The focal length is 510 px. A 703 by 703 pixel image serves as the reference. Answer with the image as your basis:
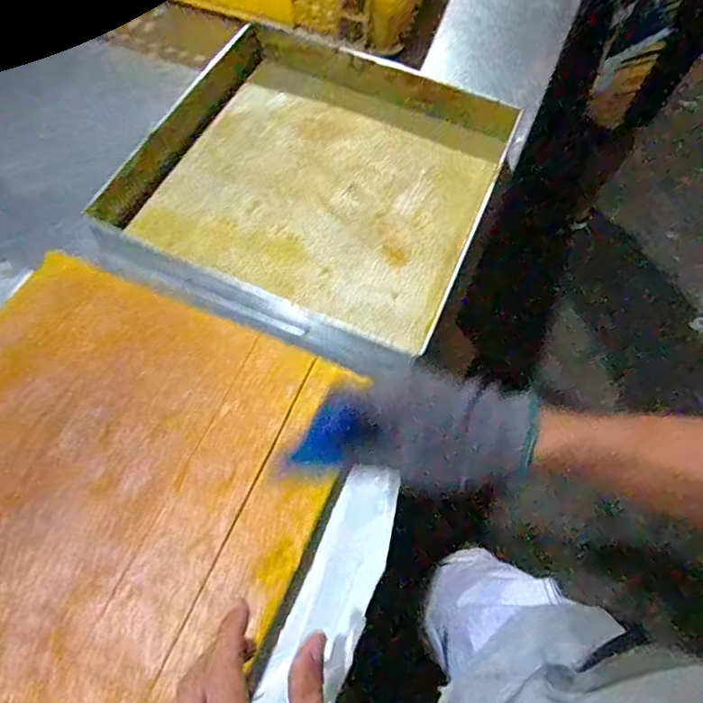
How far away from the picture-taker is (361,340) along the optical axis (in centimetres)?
57.8

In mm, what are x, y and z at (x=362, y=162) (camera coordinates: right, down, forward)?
(17, -281, 763)

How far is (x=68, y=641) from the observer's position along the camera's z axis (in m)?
0.46

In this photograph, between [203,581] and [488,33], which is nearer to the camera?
[203,581]

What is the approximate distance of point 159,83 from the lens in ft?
2.76

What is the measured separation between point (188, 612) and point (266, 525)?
0.10 metres

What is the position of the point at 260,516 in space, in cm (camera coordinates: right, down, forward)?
(-9.2, 16.6, 51.5)

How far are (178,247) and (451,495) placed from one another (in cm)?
46.0

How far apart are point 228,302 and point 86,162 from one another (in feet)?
1.16

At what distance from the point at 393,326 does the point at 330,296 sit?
9.3 centimetres

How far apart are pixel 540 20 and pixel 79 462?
1.14 m

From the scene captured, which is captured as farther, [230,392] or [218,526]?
[230,392]

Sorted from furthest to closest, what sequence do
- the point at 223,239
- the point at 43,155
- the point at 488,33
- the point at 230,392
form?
the point at 488,33 > the point at 43,155 > the point at 223,239 > the point at 230,392

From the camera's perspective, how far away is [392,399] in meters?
0.57

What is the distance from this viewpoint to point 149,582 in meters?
0.49

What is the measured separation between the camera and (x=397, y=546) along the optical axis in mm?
534

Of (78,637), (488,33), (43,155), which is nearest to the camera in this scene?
(78,637)

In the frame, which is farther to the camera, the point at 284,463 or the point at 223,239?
the point at 223,239

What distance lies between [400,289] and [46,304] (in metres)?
0.43

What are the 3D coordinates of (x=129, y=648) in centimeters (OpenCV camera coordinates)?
(-20.0, 26.7, 46.2)

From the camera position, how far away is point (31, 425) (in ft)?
1.80

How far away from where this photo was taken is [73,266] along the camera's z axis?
0.63 metres

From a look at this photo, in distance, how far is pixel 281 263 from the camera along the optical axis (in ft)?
2.27
